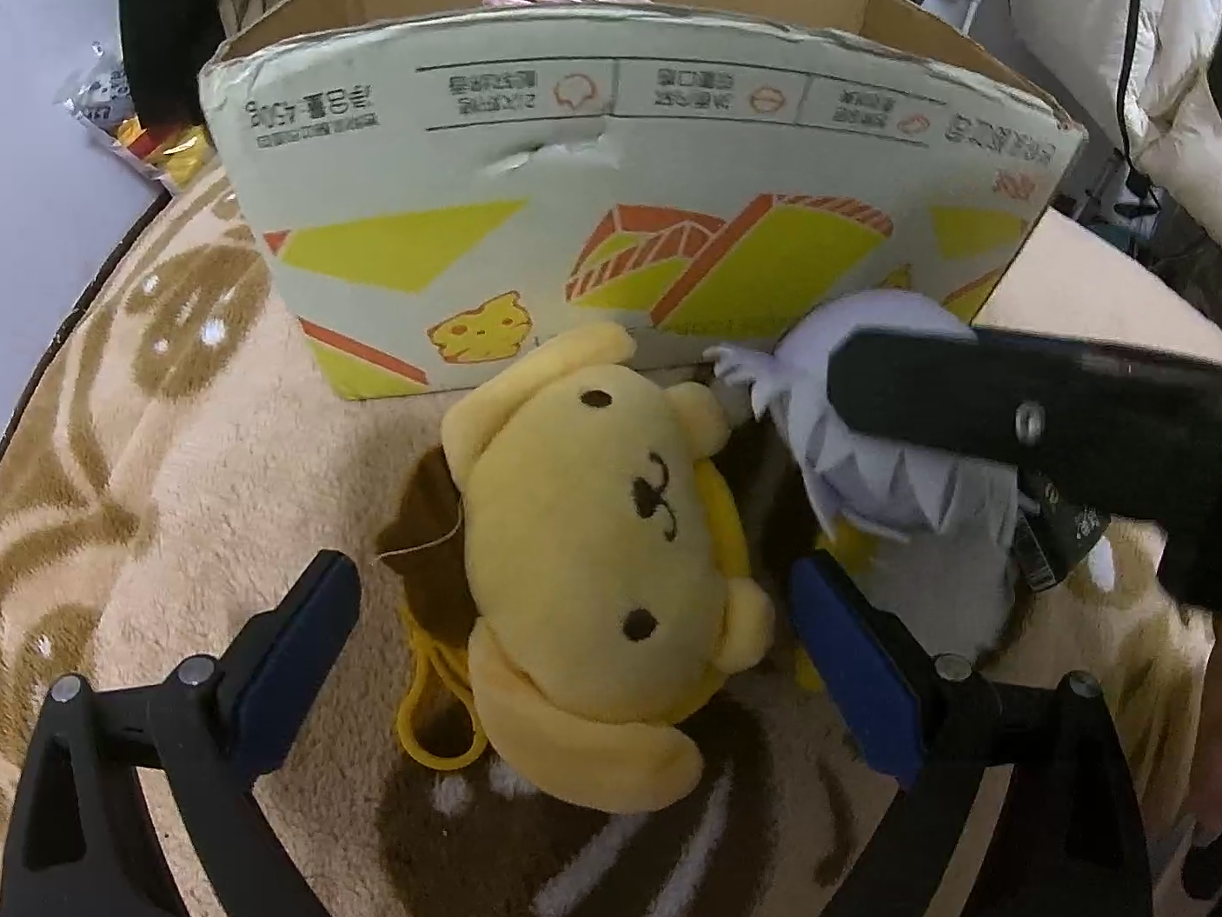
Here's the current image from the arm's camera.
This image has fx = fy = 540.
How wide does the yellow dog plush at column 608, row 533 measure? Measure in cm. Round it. 5 centimetres
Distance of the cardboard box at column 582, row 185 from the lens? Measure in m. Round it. 0.11 metres
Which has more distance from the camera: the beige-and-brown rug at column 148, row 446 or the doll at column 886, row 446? the beige-and-brown rug
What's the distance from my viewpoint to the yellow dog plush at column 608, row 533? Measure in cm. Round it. 10 centimetres
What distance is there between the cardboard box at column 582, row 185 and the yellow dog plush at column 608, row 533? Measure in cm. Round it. 7 centimetres
